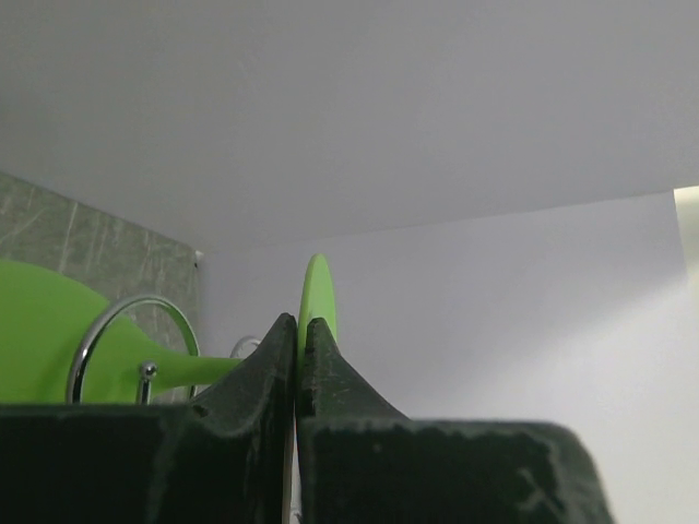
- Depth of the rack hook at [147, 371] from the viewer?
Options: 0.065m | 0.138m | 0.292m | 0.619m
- 0.138m
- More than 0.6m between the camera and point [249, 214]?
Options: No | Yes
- Yes
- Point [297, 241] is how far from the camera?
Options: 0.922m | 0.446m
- 0.922m
